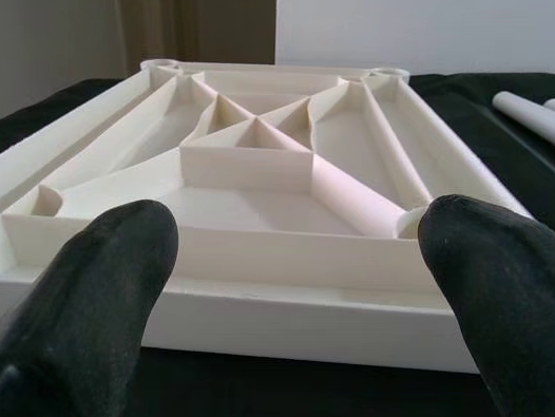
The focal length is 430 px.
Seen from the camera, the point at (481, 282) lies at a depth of 7.8 centimetres.
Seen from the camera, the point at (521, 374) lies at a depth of 6.8 centimetres.
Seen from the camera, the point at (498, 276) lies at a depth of 7.3 centimetres.
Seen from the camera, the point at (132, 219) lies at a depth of 8.3 centimetres.
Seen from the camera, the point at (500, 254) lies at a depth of 7.3 centimetres.
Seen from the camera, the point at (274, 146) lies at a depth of 30.4 centimetres.
